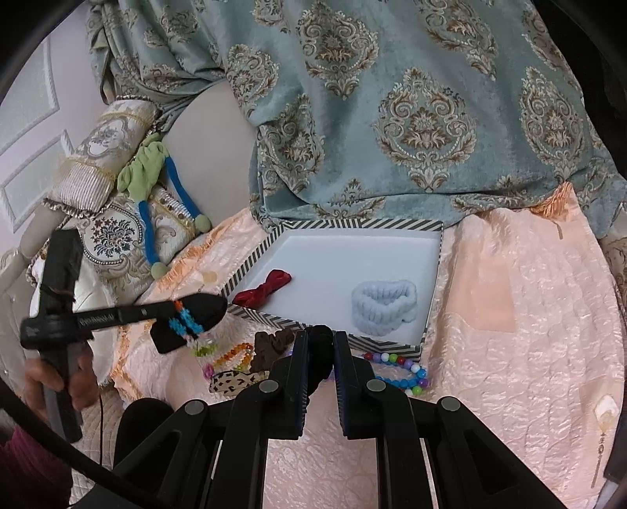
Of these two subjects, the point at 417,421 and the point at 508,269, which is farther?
the point at 508,269

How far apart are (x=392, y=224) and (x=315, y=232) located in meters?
0.162

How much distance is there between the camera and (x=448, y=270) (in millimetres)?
297

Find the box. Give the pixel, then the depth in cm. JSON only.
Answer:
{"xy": [366, 261], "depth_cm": 38.0}

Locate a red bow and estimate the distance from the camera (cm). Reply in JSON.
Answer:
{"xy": [266, 291], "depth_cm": 38.3}

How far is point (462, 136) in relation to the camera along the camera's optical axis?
33.7 centimetres

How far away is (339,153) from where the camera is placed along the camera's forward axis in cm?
48.4

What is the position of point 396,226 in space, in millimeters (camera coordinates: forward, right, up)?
(385, 136, 86)

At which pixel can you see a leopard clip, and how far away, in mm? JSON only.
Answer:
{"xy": [231, 379], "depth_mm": 268}

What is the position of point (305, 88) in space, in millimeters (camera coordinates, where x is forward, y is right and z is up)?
(445, -24, 452)

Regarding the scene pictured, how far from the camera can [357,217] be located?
0.490 metres

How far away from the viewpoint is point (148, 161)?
0.721 metres

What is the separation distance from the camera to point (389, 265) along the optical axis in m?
0.355

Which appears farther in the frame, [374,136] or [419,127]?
[374,136]

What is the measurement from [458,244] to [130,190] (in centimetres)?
106.2

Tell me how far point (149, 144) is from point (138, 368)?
90.2 cm

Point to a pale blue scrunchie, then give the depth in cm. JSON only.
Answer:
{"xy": [382, 309], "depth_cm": 24.6}

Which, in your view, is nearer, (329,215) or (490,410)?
(490,410)

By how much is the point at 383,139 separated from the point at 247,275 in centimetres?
38.6

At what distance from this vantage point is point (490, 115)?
0.273m

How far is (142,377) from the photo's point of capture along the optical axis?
352mm

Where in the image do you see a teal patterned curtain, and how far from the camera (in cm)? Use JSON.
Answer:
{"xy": [392, 117], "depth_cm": 39.1}
